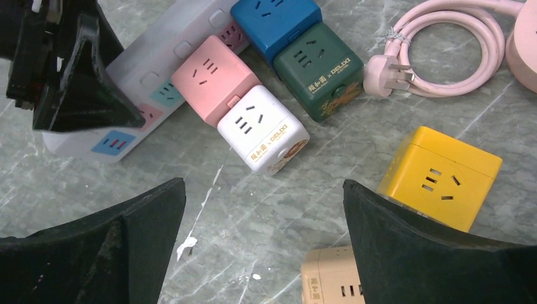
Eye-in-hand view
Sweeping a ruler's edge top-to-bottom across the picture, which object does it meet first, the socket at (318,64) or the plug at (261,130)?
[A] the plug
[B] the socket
[B] the socket
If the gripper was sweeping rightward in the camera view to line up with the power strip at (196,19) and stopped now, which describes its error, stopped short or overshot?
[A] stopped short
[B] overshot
[B] overshot
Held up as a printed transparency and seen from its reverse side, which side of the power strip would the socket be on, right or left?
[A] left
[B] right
[A] left
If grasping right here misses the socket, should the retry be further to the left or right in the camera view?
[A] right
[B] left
[A] right
